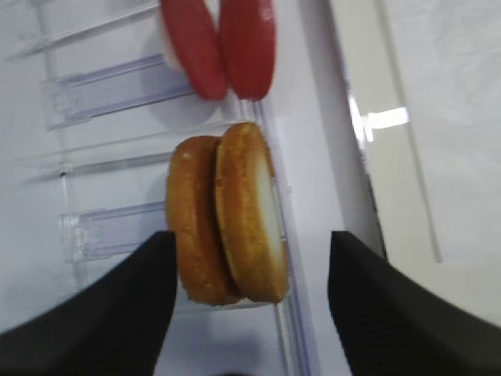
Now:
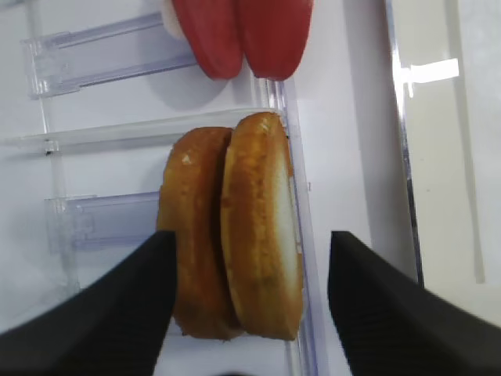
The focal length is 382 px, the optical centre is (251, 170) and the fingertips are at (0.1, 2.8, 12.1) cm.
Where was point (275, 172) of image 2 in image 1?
[256, 161]
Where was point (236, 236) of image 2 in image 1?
[228, 206]
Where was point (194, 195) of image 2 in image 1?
[194, 179]
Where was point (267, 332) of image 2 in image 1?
[257, 291]
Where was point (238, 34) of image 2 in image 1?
[223, 68]
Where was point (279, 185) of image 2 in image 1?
[259, 167]
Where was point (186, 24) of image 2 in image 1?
[181, 54]
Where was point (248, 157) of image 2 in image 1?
[234, 150]
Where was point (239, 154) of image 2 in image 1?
[227, 148]
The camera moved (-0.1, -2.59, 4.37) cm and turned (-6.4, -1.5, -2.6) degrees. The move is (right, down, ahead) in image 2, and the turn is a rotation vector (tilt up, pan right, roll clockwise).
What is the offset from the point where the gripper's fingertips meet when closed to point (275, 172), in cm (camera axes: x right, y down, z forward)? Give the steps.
In image 1: (256, 161)
Lens distortion: small
Corrected for the turn = (256, 161) rotated by (6.4, 1.5, 2.6) degrees = (267, 118)
Disparity in y = 118 - 172 = -54 px
Pixels from centre = 118 - 170 = -52 px
Depth = (focal length · move down - pixels from centre · move ahead) / disparity = (382 · (-2.59) - (-52) · 4.37) / (-54) = (-989.38 - (-227.24)) / (-54) = -762.14 / (-54) = 14.1 cm
Right of the camera = (x - centre x) · depth / focal length = (275 - 251) · 14.1 / 382 = 0.9 cm
Down from the camera = (y - centre y) · depth / focal length = (172 - 170) · 14.1 / 382 = 0.1 cm
From the fingertips = (right, down, depth) - fingertips = (0.9, 0.1, 14.1) - (0.1, 2.8, 12.1) = (0.8, -2.7, 2.0) cm
Between the fingers? no
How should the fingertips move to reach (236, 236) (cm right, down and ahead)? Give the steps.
In image 1: (228, 206)
Lens distortion: small
Corrected for the turn = (228, 206) rotated by (6.4, 1.5, 2.6) degrees = (237, 162)
Disparity in y = 162 - 236 = -74 px
Pixels from centre = 162 - 170 = -8 px
Depth = (focal length · move down - pixels from centre · move ahead) / disparity = (382 · (-2.59) - (-8) · 4.37) / (-74) = (-989.38 - (-34.96)) / (-74) = -954.42 / (-74) = 12.9 cm
Right of the camera = (x - centre x) · depth / focal length = (236 - 251) · 12.9 / 382 = -0.5 cm
Down from the camera = (y - centre y) · depth / focal length = (236 - 170) · 12.9 / 382 = 2.2 cm
From the fingertips = (right, down, depth) - fingertips = (-0.5, 2.2, 12.9) - (0.1, 2.8, 12.1) = (-0.6, -0.6, 0.8) cm
Between the fingers? maybe
